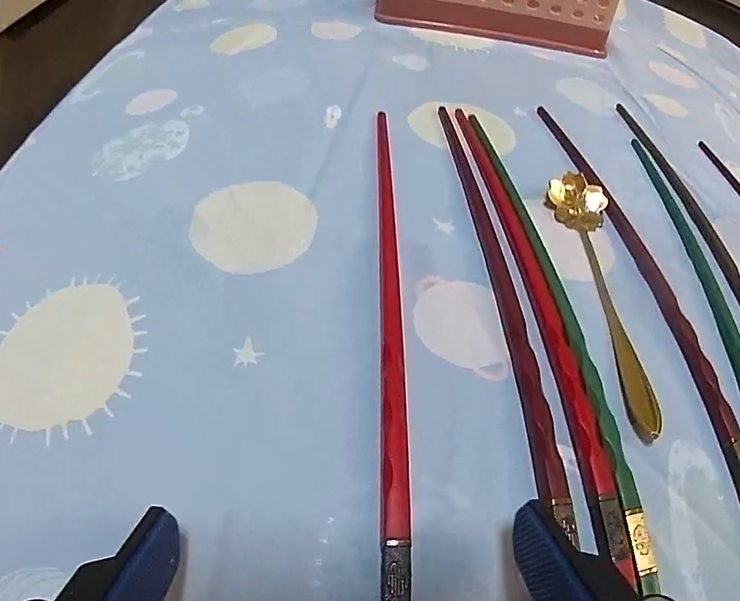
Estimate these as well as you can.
Tell me: the spot at pixel column 677, row 163 or the spot at pixel column 508, row 553, which is nearer the camera?
spot at pixel column 508, row 553
So how far away from us is the spot at pixel column 404, row 345 in this picture in inches?
6.2
how much further is the spot at pixel column 100, row 17 than the spot at pixel column 76, row 474 from the cam
Give it in inches.
18.7
What's the distance to the spot at pixel column 609, row 362 from the camera position in inches?
6.2
What's the straight distance from the spot at pixel column 220, row 42 over to the spot at pixel column 508, row 553 in inches?
13.6
